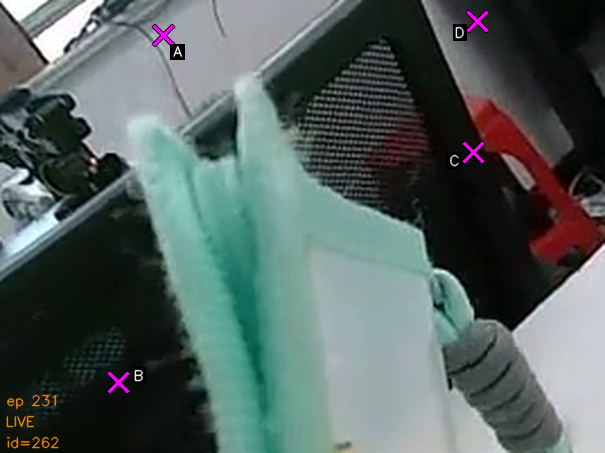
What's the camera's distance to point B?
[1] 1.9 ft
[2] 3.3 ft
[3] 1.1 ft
1
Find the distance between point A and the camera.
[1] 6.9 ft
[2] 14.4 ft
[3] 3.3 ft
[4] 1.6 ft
1
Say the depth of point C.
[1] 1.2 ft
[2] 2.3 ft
2
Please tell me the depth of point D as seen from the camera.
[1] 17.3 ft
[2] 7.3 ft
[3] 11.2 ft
2
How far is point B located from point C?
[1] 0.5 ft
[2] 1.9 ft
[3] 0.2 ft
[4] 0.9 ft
4
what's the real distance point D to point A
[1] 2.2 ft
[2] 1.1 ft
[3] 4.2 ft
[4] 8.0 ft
1
